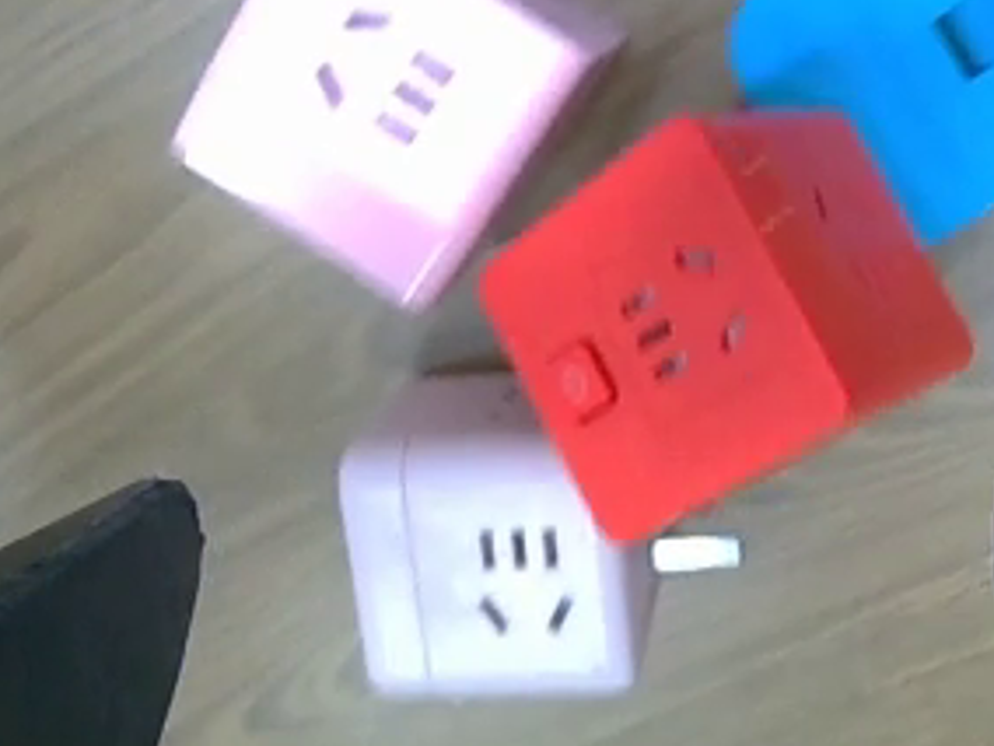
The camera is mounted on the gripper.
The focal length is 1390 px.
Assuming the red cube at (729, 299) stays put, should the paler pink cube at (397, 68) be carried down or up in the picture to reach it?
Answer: down
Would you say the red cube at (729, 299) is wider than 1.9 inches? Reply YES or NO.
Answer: YES
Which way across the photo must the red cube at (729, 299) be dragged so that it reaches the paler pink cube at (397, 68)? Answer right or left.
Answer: left
